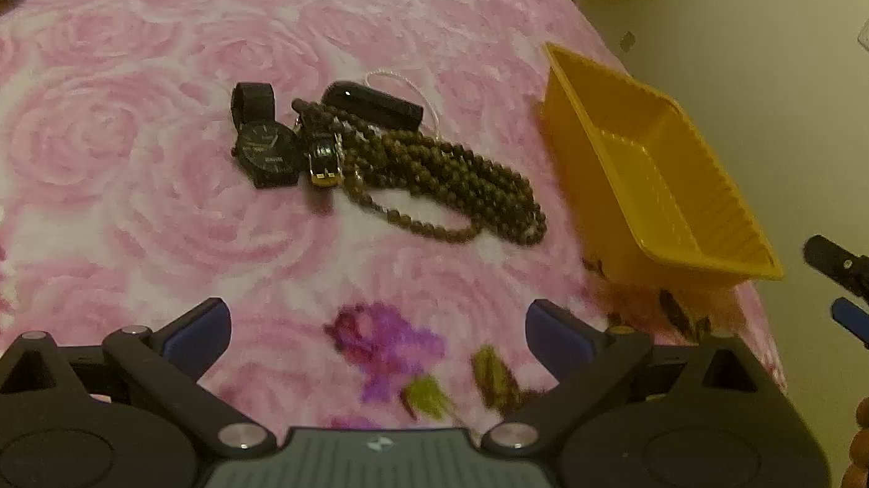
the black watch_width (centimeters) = 4
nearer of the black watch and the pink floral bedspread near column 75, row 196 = pink floral bedspread
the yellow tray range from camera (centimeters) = 40
